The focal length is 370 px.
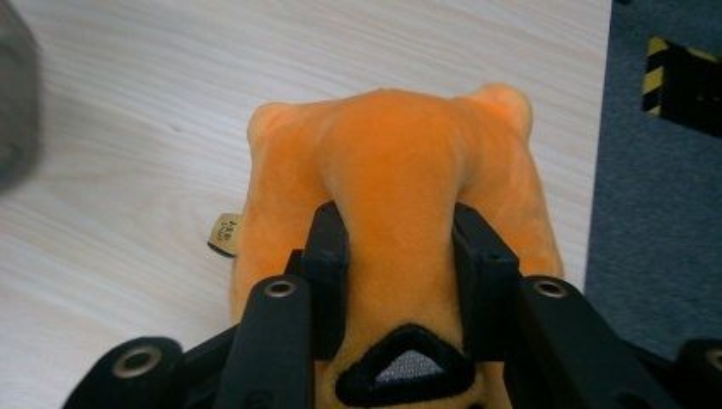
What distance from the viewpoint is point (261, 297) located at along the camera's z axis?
2.74 inches

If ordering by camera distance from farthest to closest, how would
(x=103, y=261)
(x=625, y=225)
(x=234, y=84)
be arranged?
(x=625, y=225) → (x=234, y=84) → (x=103, y=261)

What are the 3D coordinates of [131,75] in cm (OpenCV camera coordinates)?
(-14.5, -8.3, 23.4)

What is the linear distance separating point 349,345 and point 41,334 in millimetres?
176

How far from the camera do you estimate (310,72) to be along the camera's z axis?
247mm

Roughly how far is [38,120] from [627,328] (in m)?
0.96

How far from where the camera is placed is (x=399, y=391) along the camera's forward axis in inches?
3.00

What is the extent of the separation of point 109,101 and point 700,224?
45.11 inches

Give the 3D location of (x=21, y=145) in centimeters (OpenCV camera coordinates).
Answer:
(-19.2, -3.4, 20.8)

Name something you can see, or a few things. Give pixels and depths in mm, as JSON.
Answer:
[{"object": "plush toy", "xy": [401, 171], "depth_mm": 90}, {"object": "small tan label", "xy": [225, 234], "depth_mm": 195}]

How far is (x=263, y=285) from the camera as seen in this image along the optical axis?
0.241 ft

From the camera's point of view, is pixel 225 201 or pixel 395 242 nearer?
pixel 395 242

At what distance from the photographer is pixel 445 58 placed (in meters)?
0.26

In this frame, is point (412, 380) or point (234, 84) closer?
point (412, 380)

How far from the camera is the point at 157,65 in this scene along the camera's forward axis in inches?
9.41

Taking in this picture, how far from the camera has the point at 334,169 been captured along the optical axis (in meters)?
0.10

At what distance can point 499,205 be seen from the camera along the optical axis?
4.83 inches

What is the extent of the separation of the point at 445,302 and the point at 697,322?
0.99 m
